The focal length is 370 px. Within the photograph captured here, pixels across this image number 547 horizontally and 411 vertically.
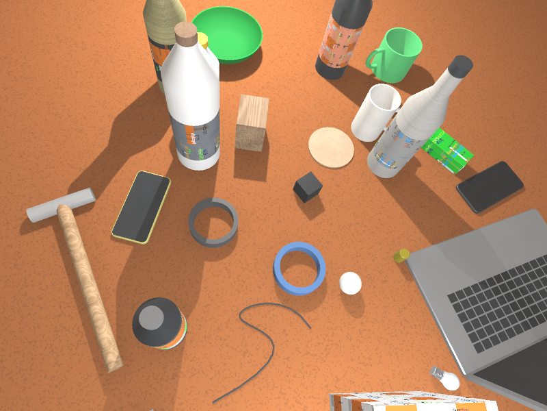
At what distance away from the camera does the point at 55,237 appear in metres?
0.667

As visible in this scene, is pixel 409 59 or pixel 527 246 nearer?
pixel 527 246

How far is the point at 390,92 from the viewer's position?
2.550 feet

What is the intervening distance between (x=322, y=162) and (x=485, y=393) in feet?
1.739

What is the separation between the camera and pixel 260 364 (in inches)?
24.68

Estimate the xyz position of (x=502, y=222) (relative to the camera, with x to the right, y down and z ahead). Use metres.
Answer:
(0.492, 0.038, 0.789)

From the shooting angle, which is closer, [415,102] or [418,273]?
[415,102]

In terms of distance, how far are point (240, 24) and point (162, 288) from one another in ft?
2.153

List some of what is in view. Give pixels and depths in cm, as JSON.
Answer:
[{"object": "cylinder", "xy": [401, 255], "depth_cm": 70.6}, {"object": "laptop", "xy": [492, 304], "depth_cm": 71.1}, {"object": "bottle", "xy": [416, 121], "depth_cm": 63.8}]

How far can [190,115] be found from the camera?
0.591 metres

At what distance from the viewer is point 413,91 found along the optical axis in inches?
36.34

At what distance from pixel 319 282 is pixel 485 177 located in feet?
1.560

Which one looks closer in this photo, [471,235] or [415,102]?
[415,102]

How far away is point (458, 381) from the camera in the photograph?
632 mm

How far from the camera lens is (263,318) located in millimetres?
658

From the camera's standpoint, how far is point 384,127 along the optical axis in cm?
80.7

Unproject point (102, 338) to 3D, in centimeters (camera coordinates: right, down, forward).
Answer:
(-27.4, 21.3, 58.9)

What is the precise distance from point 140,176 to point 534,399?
0.752m
